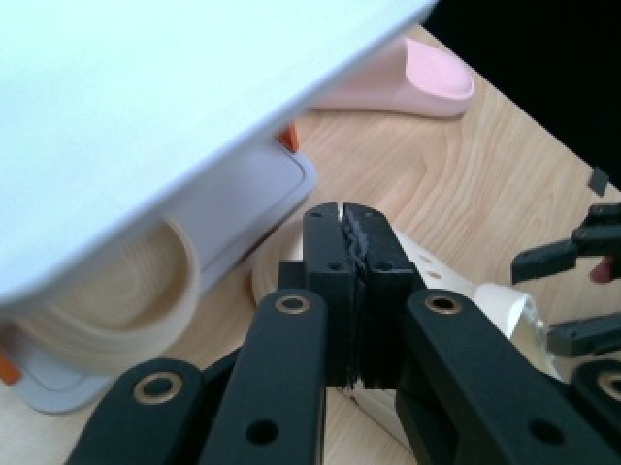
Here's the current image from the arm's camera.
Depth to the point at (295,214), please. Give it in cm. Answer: 32.5
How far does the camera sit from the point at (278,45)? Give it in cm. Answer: 14.4
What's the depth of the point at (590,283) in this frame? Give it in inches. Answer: 16.3
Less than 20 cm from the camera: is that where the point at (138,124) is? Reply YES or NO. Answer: YES
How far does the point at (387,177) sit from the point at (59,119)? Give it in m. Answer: 0.308
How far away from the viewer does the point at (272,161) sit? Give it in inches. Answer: 12.9
